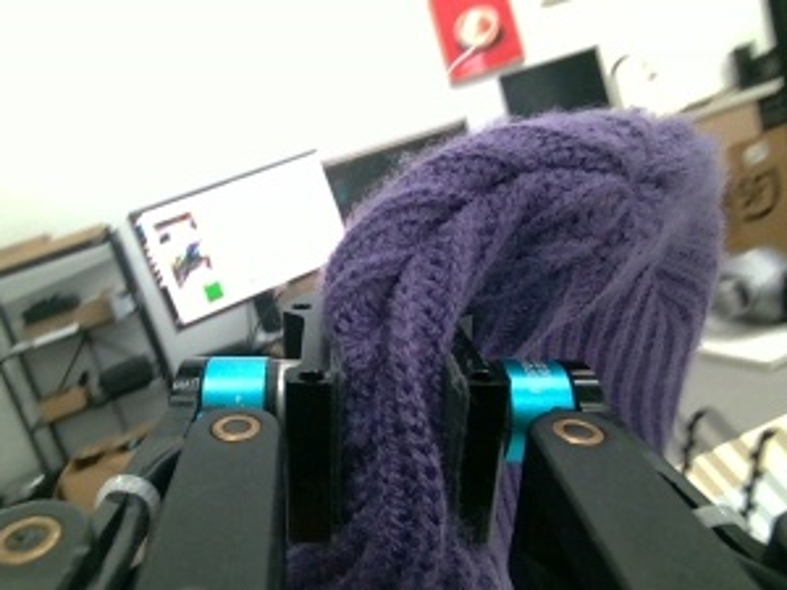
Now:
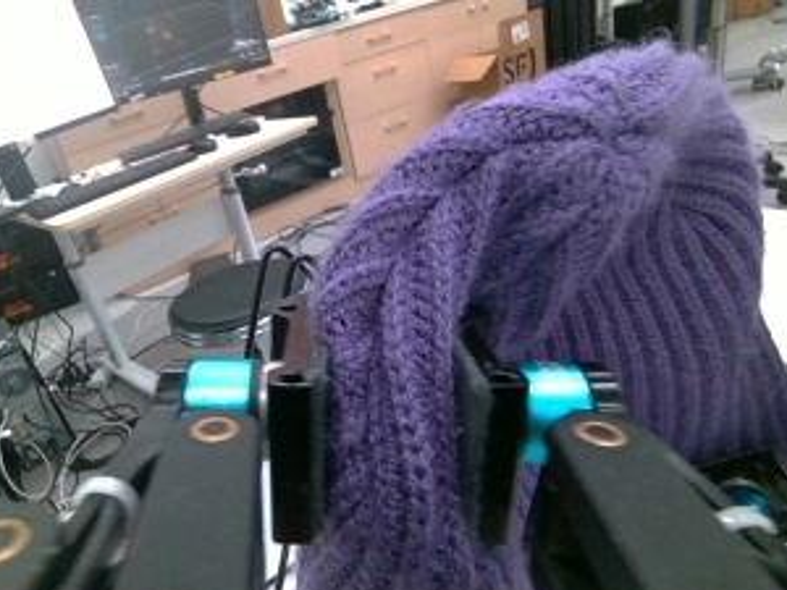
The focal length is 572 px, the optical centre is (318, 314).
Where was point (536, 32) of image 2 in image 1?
[779, 151]
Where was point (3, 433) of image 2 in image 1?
hidden
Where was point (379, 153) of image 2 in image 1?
hidden
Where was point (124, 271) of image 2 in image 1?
hidden
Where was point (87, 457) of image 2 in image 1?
hidden
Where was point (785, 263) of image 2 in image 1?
out of view
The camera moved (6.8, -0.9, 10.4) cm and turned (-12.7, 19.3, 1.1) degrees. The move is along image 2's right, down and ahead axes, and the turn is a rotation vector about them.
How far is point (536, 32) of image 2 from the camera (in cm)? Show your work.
Same point in image 1: (779, 151)
Lens distortion: small
With the camera's turn undone = (779, 151) rotated by (12.7, -19.3, -1.1) degrees = (541, 41)
Disparity in y = 41 - 32 = 9 px, too small to triangulate
Estimated depth ~ 268.2 cm
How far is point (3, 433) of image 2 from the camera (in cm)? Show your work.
Same point in image 1: hidden, so can't triangulate
Estimated depth ~ 138.9 cm
